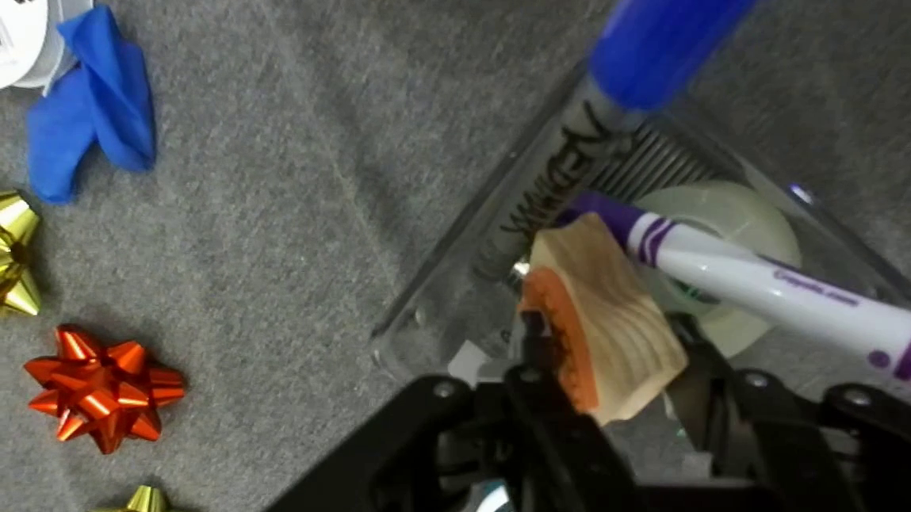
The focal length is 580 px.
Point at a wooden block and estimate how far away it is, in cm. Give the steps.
Pixel: (625, 357)
Endpoints: (542, 231), (645, 405)
Span in the image = √((645 − 542)² + (405 − 231)²) = 202 px
Actual span ≈ 4.8 cm
Depth = focal length × actual span ÷ span in the image = 580 × 4.8 ÷ 202 = 13.8 cm
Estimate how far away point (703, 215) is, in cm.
15.4
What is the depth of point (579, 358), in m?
0.13
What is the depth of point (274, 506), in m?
0.09
